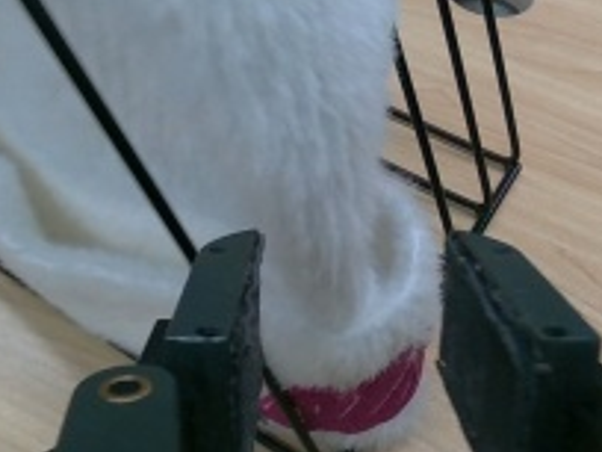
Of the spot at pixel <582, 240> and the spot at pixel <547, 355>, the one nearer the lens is the spot at pixel <547, 355>.
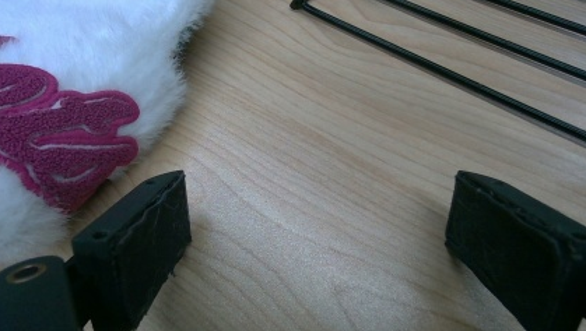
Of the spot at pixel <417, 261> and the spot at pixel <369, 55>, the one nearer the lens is the spot at pixel <417, 261>.
